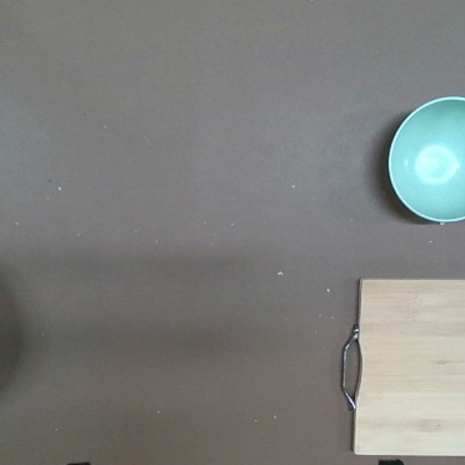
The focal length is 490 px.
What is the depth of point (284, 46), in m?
0.557
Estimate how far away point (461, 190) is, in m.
0.563
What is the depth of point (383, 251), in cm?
60.1
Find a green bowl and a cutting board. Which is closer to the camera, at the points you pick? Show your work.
Green bowl: pixel (450, 148), depth: about 56.2 cm
Cutting board: pixel (450, 385), depth: about 61.9 cm
Compare the depths: 56.2 < 61.9
Closer: green bowl
